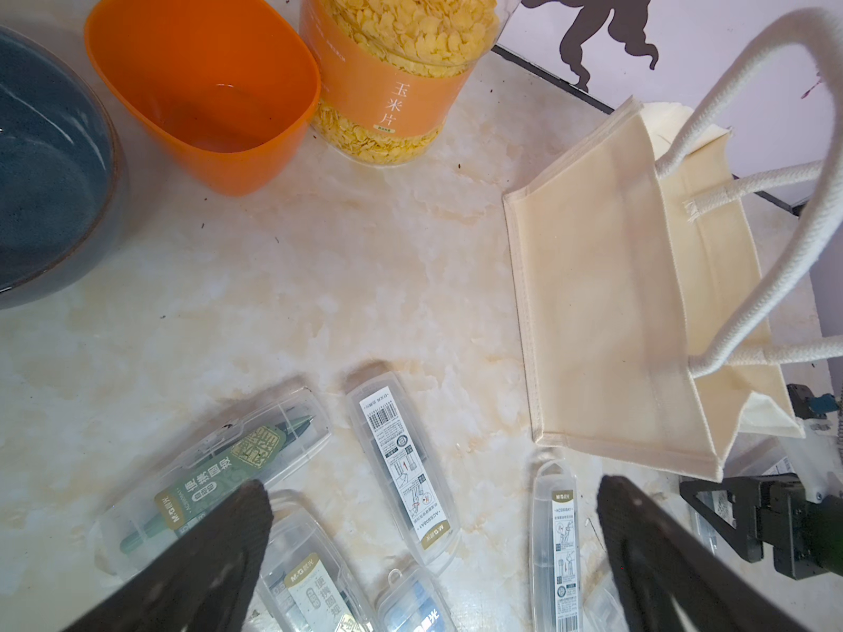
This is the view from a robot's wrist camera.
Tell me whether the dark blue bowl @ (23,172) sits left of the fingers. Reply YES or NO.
YES
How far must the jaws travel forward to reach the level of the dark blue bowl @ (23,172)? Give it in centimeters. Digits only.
16.7
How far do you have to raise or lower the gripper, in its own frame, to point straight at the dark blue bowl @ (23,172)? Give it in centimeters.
5.7 up
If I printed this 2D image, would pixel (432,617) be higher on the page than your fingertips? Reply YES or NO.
NO
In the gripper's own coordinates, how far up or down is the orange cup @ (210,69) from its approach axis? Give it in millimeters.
116 up
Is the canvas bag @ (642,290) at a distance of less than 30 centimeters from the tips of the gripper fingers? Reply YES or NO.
YES
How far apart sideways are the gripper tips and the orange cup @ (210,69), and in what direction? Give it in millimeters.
166 to the left
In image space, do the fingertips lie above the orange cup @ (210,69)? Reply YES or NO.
NO
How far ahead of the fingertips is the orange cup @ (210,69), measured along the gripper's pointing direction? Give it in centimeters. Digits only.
25.1
